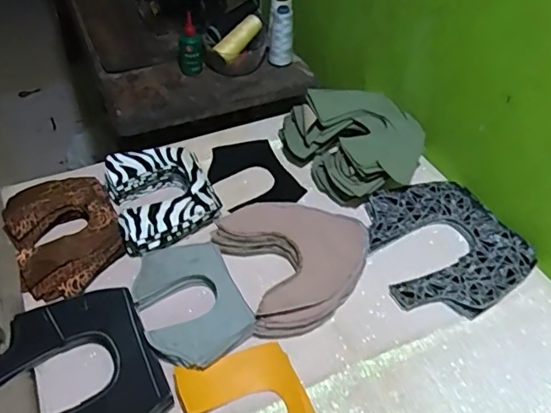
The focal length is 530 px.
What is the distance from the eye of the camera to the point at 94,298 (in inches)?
23.92

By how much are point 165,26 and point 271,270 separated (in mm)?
625

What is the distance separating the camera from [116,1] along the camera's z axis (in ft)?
3.720

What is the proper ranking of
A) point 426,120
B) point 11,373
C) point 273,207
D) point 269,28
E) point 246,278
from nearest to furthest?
point 11,373 < point 246,278 < point 273,207 < point 426,120 < point 269,28

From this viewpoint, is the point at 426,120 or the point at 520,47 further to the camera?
the point at 426,120

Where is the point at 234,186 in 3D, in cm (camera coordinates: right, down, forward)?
(-6.1, -3.0, 77.2)

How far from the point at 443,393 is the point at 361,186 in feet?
0.871

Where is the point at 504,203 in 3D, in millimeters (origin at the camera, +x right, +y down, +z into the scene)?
(294, -7, 719)

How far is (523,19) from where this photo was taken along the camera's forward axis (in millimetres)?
597

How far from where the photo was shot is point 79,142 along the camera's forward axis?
173.1 cm

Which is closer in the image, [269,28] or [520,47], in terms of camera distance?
[520,47]

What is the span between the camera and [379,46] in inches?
34.03

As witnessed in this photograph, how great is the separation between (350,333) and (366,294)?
5.7 cm

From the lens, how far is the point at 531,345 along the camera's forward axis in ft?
2.052

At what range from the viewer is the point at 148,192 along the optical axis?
74.7cm

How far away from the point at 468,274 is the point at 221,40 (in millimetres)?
563

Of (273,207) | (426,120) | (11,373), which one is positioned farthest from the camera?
(426,120)

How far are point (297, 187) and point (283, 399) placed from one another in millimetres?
309

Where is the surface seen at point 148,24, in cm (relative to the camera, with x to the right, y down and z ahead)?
(-26.0, -37.3, 102.4)

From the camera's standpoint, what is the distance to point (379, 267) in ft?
2.246

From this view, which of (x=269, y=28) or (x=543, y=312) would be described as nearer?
(x=543, y=312)

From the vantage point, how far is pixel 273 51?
37.78 inches

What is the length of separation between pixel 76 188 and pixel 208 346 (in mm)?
297
